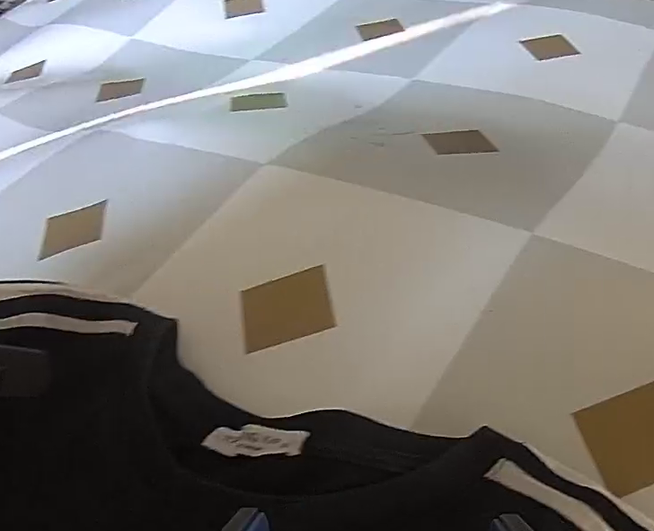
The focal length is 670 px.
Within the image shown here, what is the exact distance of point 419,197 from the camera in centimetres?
34.3

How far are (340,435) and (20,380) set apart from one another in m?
0.110

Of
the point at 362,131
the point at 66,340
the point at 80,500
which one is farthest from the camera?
the point at 362,131

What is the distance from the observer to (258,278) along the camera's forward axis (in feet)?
1.043

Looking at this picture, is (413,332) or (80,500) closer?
(80,500)

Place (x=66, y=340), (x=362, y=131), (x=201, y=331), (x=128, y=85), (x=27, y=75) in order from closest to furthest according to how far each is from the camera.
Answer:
(x=66, y=340) < (x=201, y=331) < (x=362, y=131) < (x=128, y=85) < (x=27, y=75)

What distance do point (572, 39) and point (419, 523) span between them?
0.454 m

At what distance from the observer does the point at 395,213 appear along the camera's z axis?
0.336 meters

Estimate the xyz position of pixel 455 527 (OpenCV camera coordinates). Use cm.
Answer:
(3.9, 7.9, 19.0)

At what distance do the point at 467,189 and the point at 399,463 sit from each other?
0.579ft

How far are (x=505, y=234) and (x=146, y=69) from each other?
387mm

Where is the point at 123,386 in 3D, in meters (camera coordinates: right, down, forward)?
(-0.077, 0.044, 0.241)

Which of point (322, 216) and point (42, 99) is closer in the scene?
point (322, 216)

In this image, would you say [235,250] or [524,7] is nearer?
[235,250]

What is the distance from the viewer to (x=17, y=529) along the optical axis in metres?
0.211

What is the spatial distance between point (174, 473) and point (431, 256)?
0.514ft

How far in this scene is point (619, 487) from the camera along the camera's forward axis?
212 millimetres

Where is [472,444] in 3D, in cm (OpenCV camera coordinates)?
(4.8, 5.9, 21.2)

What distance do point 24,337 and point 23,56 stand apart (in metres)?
0.500

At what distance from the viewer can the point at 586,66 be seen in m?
0.479

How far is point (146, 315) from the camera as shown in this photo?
0.901 feet

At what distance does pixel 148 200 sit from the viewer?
380mm

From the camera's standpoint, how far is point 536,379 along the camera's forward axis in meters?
0.251
